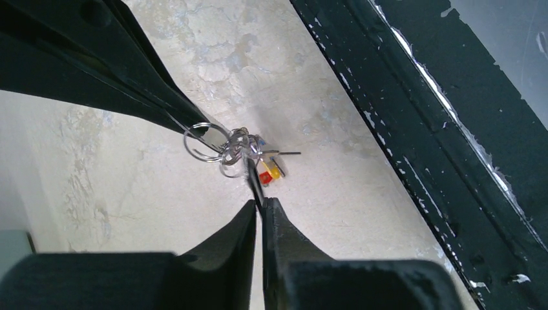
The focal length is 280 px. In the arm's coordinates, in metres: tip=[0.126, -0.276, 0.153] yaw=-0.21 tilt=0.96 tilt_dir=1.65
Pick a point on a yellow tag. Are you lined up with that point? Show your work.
Yellow tag: pixel (276, 168)
Going straight down, the gripper lands at: (322, 189)
Gap right in the picture: about -0.047 m
Gap up in the picture: about 0.021 m
Picture right, in the arm's axes = (cos(yaw), sin(yaw)) = (cos(-0.21), sin(-0.21)) = (0.978, -0.208)
Picture up, in the arm's axes = (-sin(yaw), cos(yaw)) = (0.208, 0.978)
Move = gap right * picture right + gap up * picture up = -0.047 * (0.978, -0.208) + 0.021 * (0.208, 0.978) = (-0.042, 0.030) m
Goal = tip + move = (0.126, -0.276) + (-0.042, 0.030) = (0.084, -0.246) m
Distance to move = sqrt((-0.042)^2 + 0.030^2) = 0.052 m
Lined up (within 0.02 m)? 0.052 >= 0.02, so no
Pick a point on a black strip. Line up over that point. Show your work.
Black strip: pixel (452, 129)
Going straight down, the gripper lands at: (322, 189)
Gap right in the picture: about 0.116 m
Gap up in the picture: about 0.054 m
Picture right, in the arm's axes = (cos(yaw), sin(yaw)) = (cos(-0.21), sin(-0.21)) = (0.978, -0.208)
Picture up, in the arm's axes = (-sin(yaw), cos(yaw)) = (0.208, 0.978)
Move = gap right * picture right + gap up * picture up = 0.116 * (0.978, -0.208) + 0.054 * (0.208, 0.978) = (0.125, 0.029) m
Goal = tip + move = (0.126, -0.276) + (0.125, 0.029) = (0.251, -0.247) m
Distance to move = sqrt(0.125^2 + 0.029^2) = 0.128 m
Lined up before moving (within 0.02 m)? 0.128 >= 0.02, so no
